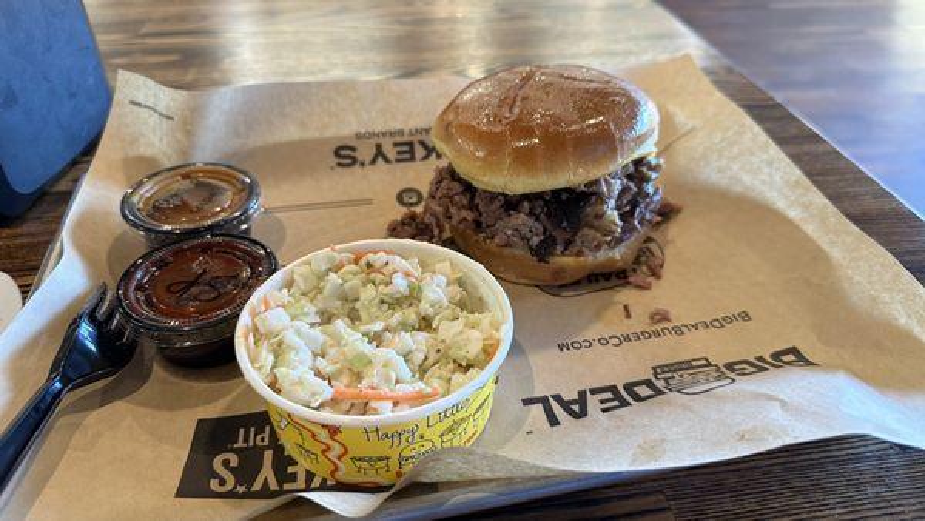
What size is the sandwich top bun at (544, 128) along its longest edge? Round it. approx. 10 cm
What's the brisket sandwich's width? Round it. approx. 13 cm
Tell me how far into the scene the shredded cabbage sits, measured from the camera. Round it. approx. 36 cm
Could you tell me the width of the paper cup of coleslaw at (383, 430)? Round it. approx. 9 cm
Determine the length of the shredded cabbage. Round it. approx. 9 cm
